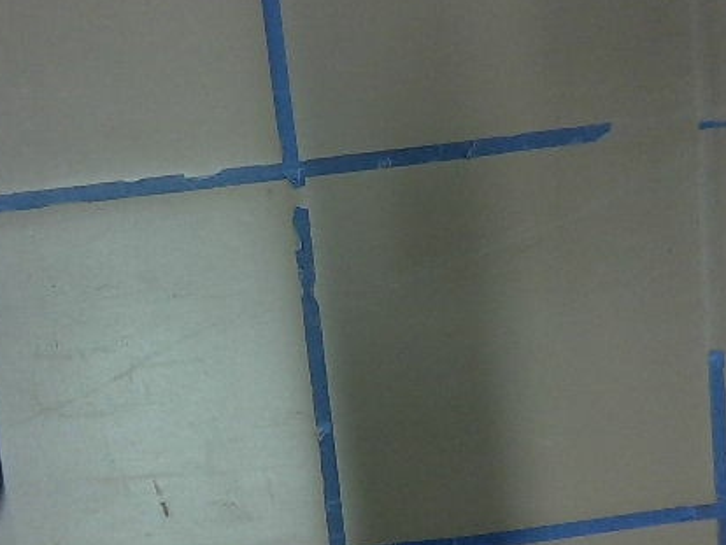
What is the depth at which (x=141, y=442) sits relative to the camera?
47.8cm

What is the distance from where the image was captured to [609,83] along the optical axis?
0.482 m

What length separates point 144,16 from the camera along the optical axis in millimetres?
457

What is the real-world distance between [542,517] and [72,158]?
356mm

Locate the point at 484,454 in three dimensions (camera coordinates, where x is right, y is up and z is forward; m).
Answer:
(0.074, -0.112, 0.496)

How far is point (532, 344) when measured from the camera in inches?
19.38

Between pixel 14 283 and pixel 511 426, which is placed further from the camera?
pixel 511 426

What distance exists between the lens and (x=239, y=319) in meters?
0.476

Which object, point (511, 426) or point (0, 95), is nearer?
point (0, 95)

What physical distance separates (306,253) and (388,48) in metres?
0.126

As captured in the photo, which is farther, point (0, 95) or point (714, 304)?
point (714, 304)

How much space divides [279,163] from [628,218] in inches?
8.18

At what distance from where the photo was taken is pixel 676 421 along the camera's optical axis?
50.4cm

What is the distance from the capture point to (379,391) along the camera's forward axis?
487 mm

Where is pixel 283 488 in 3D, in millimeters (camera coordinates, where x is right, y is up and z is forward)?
(-49, -132, 488)

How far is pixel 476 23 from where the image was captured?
47.2cm

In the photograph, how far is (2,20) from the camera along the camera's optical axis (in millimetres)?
450

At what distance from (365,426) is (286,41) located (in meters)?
0.230

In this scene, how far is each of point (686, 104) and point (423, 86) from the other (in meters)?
0.154

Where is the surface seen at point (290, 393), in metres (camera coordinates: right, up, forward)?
(-0.044, -0.073, 0.483)

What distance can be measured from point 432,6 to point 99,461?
0.331 m
